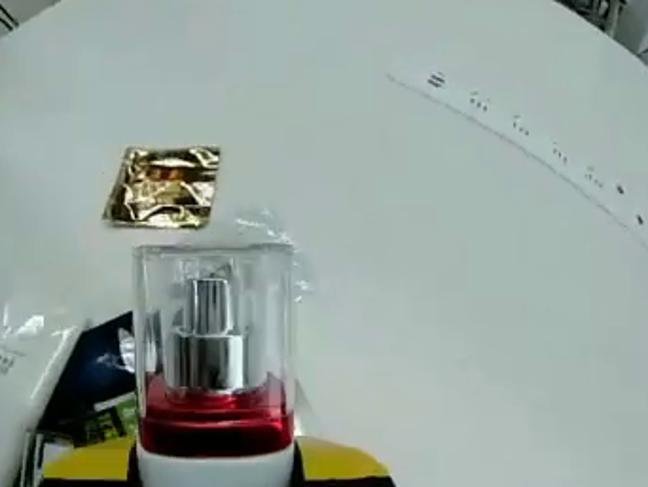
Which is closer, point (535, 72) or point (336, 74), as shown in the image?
point (336, 74)

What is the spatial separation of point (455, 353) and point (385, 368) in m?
0.04

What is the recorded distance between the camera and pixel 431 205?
250mm

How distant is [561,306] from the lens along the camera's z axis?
226 millimetres

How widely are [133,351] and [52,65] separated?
0.32 meters

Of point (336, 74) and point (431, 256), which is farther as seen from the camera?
point (336, 74)

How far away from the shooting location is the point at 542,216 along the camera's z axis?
263mm

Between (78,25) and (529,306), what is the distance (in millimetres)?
506

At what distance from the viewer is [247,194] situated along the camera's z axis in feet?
0.77

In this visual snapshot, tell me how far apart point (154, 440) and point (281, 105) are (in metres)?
0.25

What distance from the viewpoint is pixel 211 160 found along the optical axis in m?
0.24

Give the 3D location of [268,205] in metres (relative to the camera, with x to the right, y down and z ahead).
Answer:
(-0.032, -0.022, 0.232)

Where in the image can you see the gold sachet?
(165, 186)

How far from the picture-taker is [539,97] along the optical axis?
355mm

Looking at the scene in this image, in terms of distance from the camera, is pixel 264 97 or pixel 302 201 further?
pixel 264 97

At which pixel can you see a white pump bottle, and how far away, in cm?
(215, 436), 7.9 cm

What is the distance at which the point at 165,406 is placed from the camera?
0.08m

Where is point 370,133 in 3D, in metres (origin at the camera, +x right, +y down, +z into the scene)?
(0.035, -0.077, 0.277)

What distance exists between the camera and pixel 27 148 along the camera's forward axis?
0.24 meters
